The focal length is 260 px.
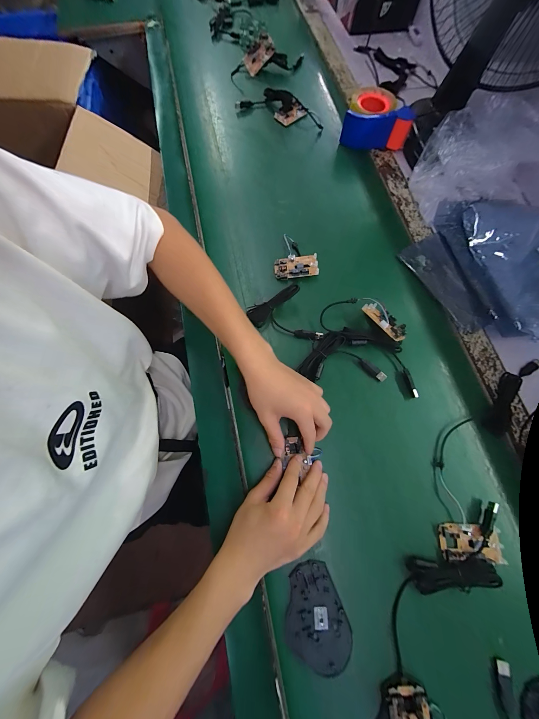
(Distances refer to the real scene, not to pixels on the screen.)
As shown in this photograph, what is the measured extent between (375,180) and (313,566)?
2.415ft

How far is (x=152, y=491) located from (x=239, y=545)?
233 millimetres

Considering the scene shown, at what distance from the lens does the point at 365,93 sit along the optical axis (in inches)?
22.98

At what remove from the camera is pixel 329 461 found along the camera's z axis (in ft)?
1.270

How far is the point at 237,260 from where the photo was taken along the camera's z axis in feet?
1.628

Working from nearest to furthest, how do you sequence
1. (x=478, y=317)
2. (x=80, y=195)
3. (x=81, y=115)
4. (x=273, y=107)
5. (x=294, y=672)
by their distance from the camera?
(x=80, y=195), (x=294, y=672), (x=478, y=317), (x=81, y=115), (x=273, y=107)

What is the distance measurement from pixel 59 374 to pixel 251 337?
204mm

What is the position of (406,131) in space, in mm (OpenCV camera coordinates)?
(308, -510, 571)

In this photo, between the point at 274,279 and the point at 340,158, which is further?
the point at 340,158

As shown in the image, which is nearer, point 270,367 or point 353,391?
point 270,367

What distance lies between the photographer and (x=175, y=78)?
26.82 inches

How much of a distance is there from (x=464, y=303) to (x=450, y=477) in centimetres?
30.6

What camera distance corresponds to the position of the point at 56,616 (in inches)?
9.34

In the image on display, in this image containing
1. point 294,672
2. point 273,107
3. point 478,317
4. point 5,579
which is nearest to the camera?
point 5,579

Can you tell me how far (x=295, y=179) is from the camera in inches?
22.81

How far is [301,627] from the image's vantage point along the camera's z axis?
0.318m

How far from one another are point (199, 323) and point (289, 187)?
0.384 m

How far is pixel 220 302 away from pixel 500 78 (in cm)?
64.1

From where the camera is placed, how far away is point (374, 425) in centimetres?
40.7

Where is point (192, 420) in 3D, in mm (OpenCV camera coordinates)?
(-159, 127, 530)

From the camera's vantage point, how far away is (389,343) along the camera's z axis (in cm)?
43.5

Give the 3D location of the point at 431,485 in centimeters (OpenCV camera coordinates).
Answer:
(23.9, 18.5, 37.7)
